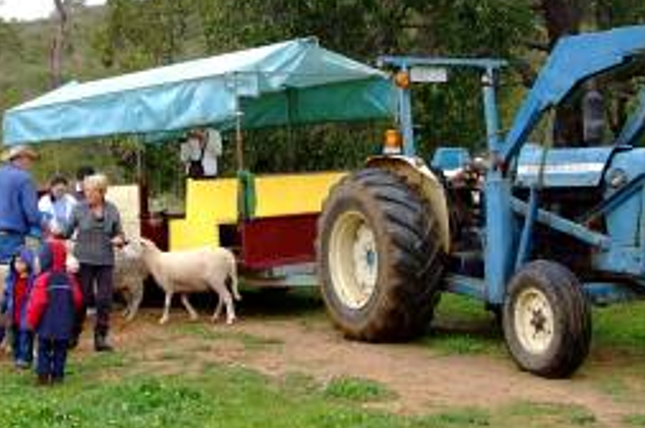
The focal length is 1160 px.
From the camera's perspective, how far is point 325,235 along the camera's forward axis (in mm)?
10794

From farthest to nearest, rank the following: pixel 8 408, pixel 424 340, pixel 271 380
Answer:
pixel 424 340
pixel 271 380
pixel 8 408

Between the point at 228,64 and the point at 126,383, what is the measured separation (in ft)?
14.8

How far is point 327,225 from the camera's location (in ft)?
35.4

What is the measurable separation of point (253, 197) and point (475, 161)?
120 inches

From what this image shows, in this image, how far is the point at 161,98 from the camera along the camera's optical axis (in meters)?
12.4

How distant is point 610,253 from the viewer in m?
8.78

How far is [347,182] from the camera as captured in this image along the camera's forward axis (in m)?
10.6

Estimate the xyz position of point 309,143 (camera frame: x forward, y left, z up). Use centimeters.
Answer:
(1602, 18, 97)

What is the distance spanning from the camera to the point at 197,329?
37.5 feet

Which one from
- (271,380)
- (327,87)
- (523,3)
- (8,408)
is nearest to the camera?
(8,408)

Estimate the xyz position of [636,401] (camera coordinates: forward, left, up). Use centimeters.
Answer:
(795, -206, -123)

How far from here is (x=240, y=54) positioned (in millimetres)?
12348

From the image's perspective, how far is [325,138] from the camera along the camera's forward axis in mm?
15945

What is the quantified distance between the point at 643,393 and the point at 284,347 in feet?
10.7

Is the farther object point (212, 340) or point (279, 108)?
point (279, 108)

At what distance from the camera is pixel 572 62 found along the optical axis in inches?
349

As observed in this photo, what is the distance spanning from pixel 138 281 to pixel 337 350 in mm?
3150

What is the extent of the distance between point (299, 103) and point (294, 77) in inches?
71.1

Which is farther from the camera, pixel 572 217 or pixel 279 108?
pixel 279 108

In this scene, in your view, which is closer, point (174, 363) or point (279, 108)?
point (174, 363)

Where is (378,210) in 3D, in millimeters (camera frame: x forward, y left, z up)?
(9921, -467, 36)

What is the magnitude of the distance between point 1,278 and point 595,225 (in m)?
4.91
